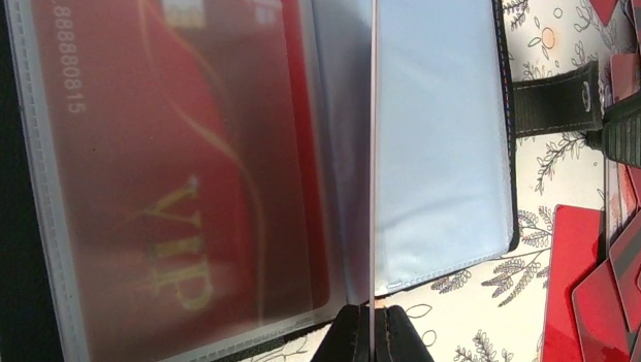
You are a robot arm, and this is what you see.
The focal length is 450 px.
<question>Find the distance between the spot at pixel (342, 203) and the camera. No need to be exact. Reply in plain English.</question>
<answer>12 cm or so.</answer>
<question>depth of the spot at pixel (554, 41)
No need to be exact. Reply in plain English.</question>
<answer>18 cm or so.</answer>
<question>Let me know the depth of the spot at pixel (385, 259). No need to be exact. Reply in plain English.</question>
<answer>Maybe 13 cm.</answer>
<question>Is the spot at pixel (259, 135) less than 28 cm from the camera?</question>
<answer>Yes</answer>
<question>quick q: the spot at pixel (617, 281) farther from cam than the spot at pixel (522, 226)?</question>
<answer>Yes</answer>
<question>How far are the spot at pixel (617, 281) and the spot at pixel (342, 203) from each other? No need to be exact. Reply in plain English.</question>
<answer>About 16 cm, straight-line.</answer>
